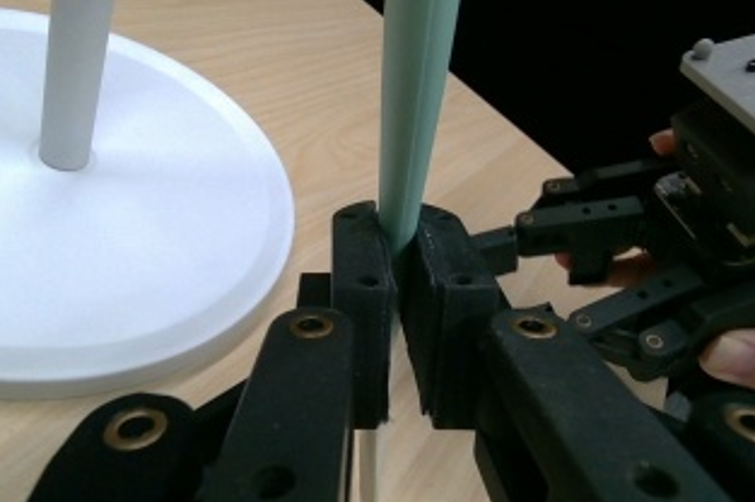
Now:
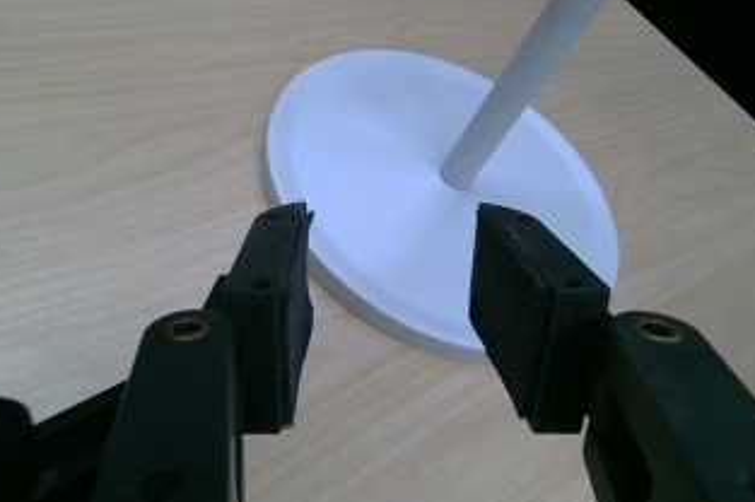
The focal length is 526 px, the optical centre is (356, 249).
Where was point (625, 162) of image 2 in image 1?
[314, 120]
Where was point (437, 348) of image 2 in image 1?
[24, 390]
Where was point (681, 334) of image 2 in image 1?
on the gripper
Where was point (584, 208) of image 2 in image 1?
[254, 172]
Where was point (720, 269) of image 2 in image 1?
hidden
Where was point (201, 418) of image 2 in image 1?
on the gripper
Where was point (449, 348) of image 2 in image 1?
[41, 385]
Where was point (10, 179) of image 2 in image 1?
out of view
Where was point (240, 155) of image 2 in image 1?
out of view
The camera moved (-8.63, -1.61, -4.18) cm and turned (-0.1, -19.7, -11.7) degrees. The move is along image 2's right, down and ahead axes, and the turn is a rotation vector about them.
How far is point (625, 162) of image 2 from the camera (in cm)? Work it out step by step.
Same point in image 1: (314, 120)
Lens distortion: small
With the camera's turn undone = (314, 120) rotated by (0.1, 19.7, 11.7) degrees = (526, 127)
Disparity in x = 526 - 625 = -99 px
Pixels from centre = 526 - 356 = 170 px
Depth = (focal length * move right - pixels from centre * move ahead) / disparity = (526 * (-8.63) - 170 * (-4.18)) / (-99) = (-4539.38 - (-710.6)) / (-99) = -3828.78 / (-99) = 38.7 cm
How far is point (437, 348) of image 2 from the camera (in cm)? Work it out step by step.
Same point in image 1: (24, 390)
Lens distortion: small
With the camera's turn undone = (24, 390) rotated by (0.1, 19.7, 11.7) degrees = (220, 326)
Disparity in x = 220 - 437 = -217 px
Pixels from centre = 220 - 356 = -136 px
Depth = (focal length * move right - pixels from centre * move ahead) / disparity = (526 * (-8.63) - (-136) * (-4.18)) / (-217) = (-4539.38 - 568.48) / (-217) = -5107.86 / (-217) = 23.5 cm
